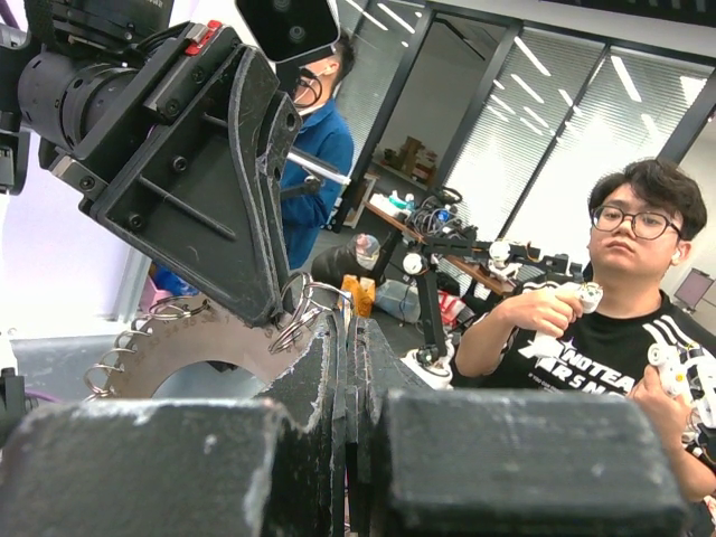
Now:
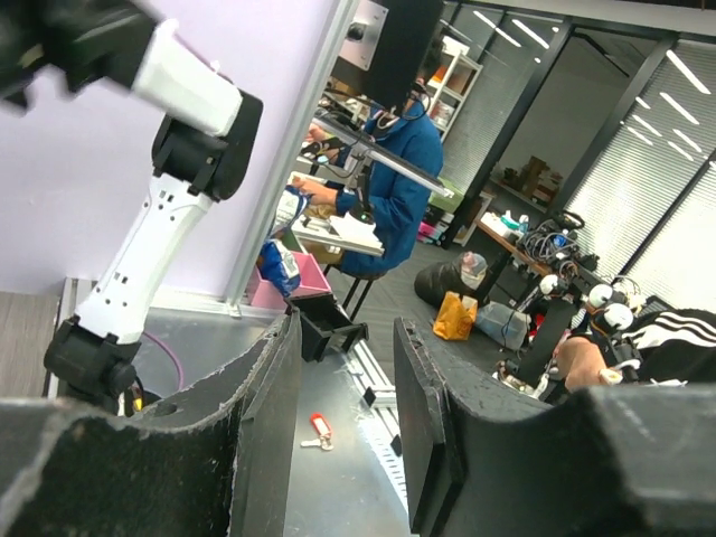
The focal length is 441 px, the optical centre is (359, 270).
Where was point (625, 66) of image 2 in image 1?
[482, 50]
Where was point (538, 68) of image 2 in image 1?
[407, 52]
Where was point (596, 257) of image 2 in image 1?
[475, 228]
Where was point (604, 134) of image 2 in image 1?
[471, 114]
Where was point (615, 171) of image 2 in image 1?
[483, 147]
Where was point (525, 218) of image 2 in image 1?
[410, 197]
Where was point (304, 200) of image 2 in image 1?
hidden
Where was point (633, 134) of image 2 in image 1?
[493, 113]
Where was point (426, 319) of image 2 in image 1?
[327, 304]
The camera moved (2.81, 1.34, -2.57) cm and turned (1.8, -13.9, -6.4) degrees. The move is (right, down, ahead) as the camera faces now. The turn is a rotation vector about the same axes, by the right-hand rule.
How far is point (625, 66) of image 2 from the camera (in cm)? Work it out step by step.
Same point in image 1: (482, 50)
Lens distortion: small
Corrected for the turn = (482, 50) rotated by (-1.8, 13.9, 6.4) degrees = (632, 66)
Shift in x = 632 - 625 = 7 px, too small to triangulate
Depth ≈ 384.1 cm
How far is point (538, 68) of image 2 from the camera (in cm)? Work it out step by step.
Same point in image 1: (407, 52)
Lens distortion: small
Corrected for the turn = (407, 52) rotated by (-1.8, 13.9, 6.4) degrees = (544, 69)
Shift in x = 544 - 538 = 6 px, too small to triangulate
Depth ≈ 429.4 cm
